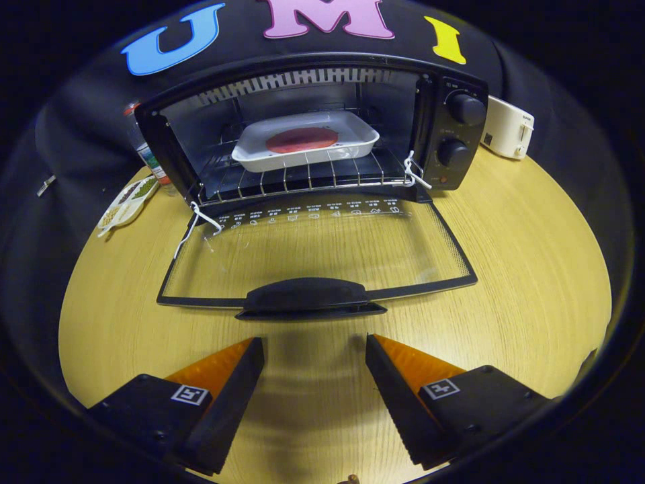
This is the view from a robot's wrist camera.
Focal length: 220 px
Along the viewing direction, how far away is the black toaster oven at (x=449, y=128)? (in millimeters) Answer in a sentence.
The camera is separated from the black toaster oven at (x=449, y=128) by 161 mm.
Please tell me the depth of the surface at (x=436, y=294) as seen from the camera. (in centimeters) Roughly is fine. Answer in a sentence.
The surface at (x=436, y=294) appears at a camera distance of 17 cm.
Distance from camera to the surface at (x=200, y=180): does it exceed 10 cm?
Yes
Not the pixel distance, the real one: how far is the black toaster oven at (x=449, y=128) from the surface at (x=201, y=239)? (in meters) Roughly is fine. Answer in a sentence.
The distance of the black toaster oven at (x=449, y=128) from the surface at (x=201, y=239) is about 0.31 m.
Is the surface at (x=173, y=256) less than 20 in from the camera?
Yes
